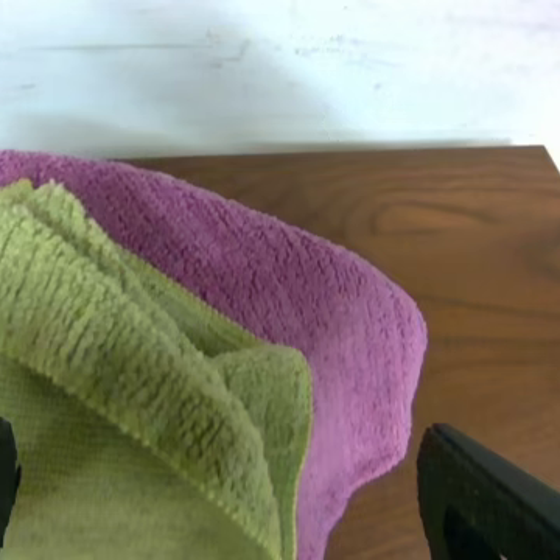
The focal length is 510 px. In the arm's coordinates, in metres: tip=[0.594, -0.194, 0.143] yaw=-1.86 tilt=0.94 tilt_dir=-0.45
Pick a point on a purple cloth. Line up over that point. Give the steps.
Purple cloth: at (302, 293)
Where the gripper would land: (194, 474)
Gap right in the picture ≈ 0.051 m
Gap up in the picture ≈ 0.076 m
Picture right, in the arm's axes = (cos(yaw), sin(yaw)) = (cos(-1.86), sin(-1.86)) = (-0.285, -0.958)
Picture up, in the arm's axes = (-sin(yaw), cos(yaw)) = (0.958, -0.285)
Move = gap right × picture right + gap up × picture up = 0.051 × (-0.285, -0.958) + 0.076 × (0.958, -0.285) = (0.058, -0.071) m
Target = tip + move = (0.594, -0.194) + (0.058, -0.071) = (0.652, -0.265) m
Length of the move = √(0.058² + (-0.071)²) = 0.092 m
Already lined up (within 0.02 m)? 0.092 ≥ 0.02, so no
